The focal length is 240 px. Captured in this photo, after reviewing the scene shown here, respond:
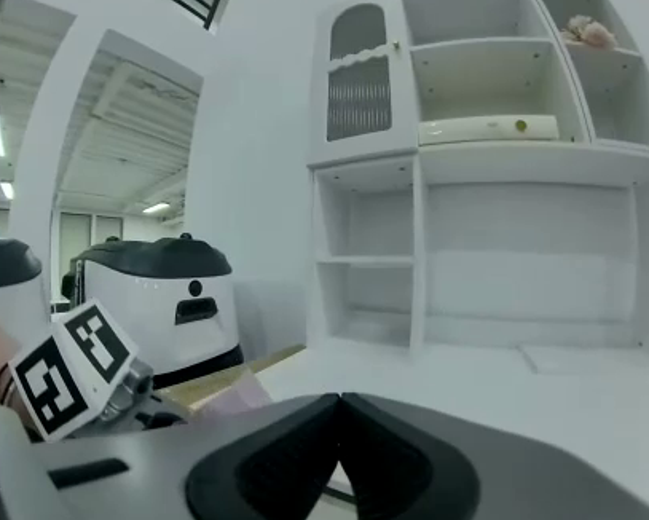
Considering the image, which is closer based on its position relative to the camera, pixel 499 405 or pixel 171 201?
pixel 499 405

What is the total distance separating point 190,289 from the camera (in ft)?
2.35

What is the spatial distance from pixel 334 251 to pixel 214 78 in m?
1.63

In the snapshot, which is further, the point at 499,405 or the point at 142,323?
the point at 142,323

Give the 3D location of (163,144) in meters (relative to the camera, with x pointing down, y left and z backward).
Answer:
(-1.584, 2.174, -2.805)

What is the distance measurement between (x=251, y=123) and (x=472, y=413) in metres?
1.42

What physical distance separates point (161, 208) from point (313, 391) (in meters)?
5.80

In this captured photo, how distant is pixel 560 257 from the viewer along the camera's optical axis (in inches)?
20.51

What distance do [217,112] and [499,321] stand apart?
1.78m

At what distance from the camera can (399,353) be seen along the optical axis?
579mm

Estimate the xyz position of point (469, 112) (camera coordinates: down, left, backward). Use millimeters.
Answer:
(-486, -459, -643)

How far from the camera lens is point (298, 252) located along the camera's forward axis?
37.99 inches

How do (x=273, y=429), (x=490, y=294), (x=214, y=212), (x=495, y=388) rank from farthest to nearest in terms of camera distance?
(x=214, y=212)
(x=490, y=294)
(x=495, y=388)
(x=273, y=429)

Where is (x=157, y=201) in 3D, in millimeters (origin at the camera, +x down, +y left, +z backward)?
(-1310, 3645, -4675)

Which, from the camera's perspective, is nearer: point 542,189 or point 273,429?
point 273,429

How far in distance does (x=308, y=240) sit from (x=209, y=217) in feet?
2.96

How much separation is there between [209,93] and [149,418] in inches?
75.22

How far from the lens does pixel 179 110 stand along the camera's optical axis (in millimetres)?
2153

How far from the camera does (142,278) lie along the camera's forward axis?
607mm

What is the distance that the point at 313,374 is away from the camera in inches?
18.87

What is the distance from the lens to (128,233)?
16.101 feet

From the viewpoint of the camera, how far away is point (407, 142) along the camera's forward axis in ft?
1.67

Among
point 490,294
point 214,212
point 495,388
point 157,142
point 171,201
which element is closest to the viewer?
point 495,388
